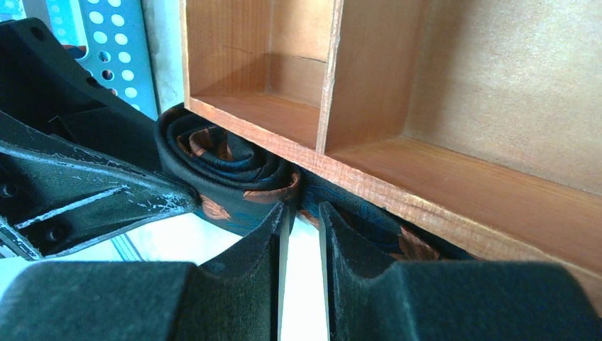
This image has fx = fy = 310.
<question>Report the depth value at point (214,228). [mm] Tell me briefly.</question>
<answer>About 267 millimetres from the camera.</answer>
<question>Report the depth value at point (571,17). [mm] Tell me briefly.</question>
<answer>About 77 millimetres from the camera.</answer>
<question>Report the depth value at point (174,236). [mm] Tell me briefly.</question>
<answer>About 348 millimetres from the camera.</answer>
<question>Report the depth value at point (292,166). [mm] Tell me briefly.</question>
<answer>About 154 millimetres from the camera.</answer>
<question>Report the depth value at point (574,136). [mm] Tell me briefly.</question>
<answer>About 82 millimetres from the camera.</answer>
